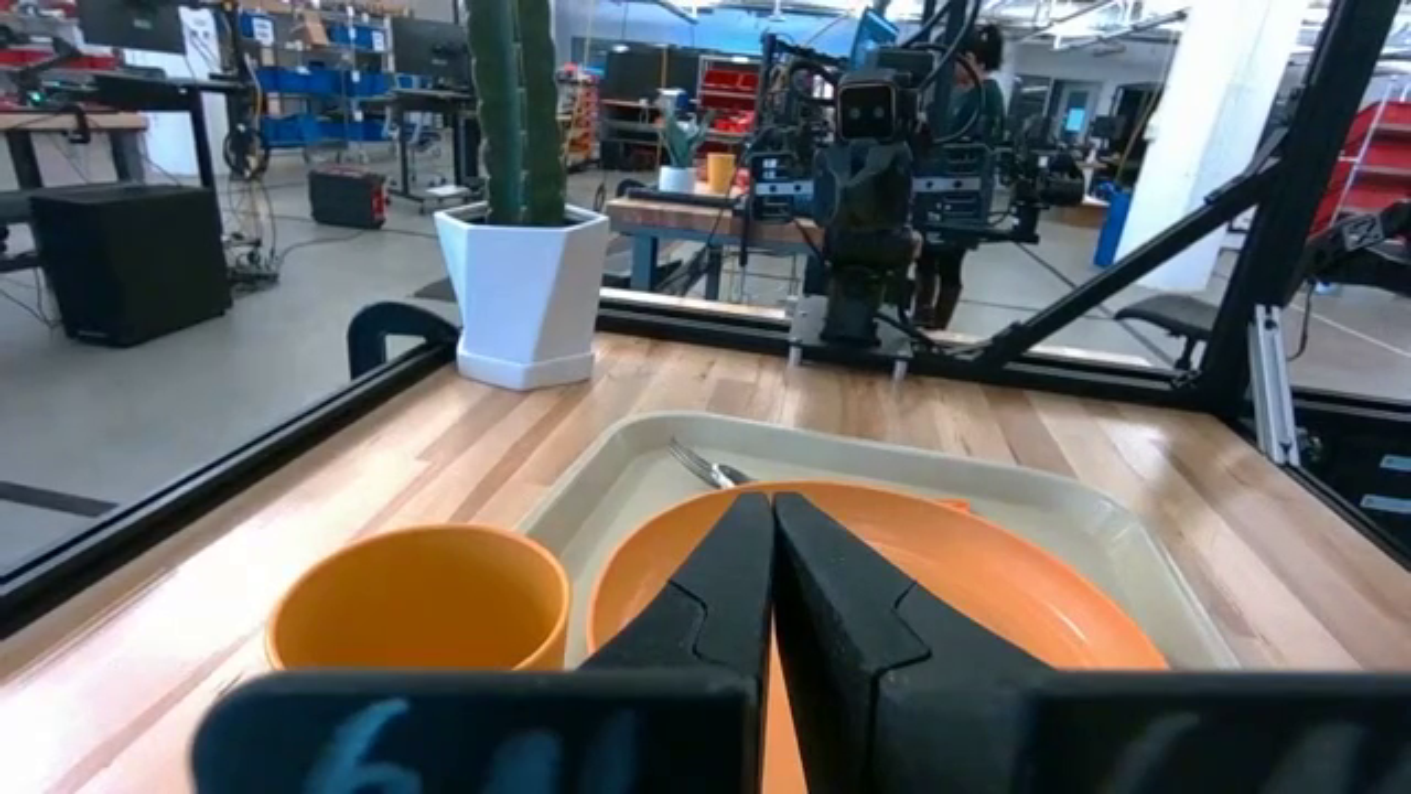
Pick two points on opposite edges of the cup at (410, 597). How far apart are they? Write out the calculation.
Real size ≈ 7.6 cm
Endpoints: (285, 597), (569, 597)
Size in pixels = 569 - 285 = 284 px
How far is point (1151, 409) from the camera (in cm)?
68.7
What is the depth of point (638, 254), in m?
1.83
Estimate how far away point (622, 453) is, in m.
0.50
